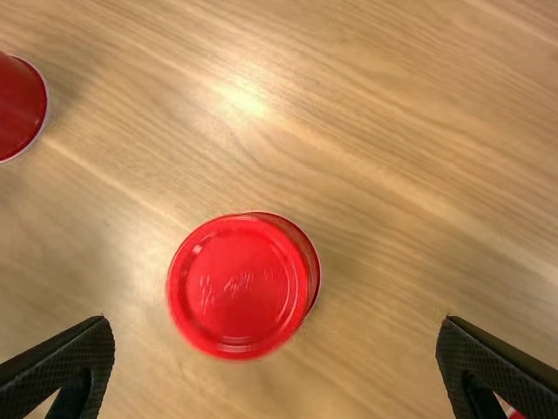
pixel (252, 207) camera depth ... 26.3cm
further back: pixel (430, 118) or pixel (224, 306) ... pixel (430, 118)
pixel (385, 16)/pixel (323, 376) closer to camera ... pixel (323, 376)
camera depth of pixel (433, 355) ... 24.5cm
